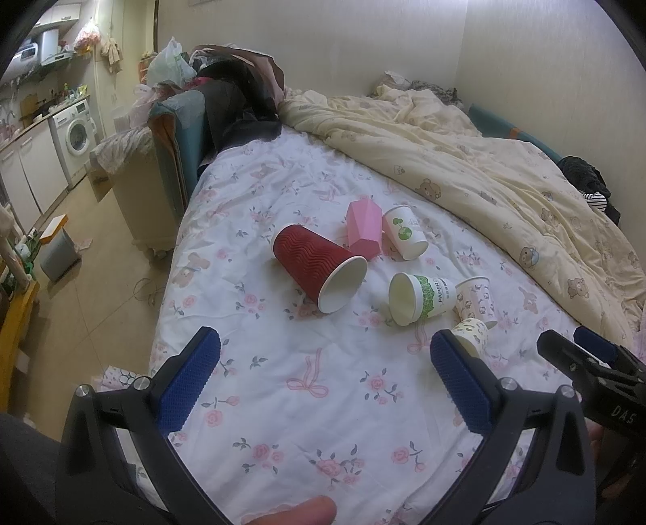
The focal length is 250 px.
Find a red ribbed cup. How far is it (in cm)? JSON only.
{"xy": [317, 263], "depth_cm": 30.0}
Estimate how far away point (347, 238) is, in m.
0.449
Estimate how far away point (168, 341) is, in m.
0.246
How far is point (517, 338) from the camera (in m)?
0.311
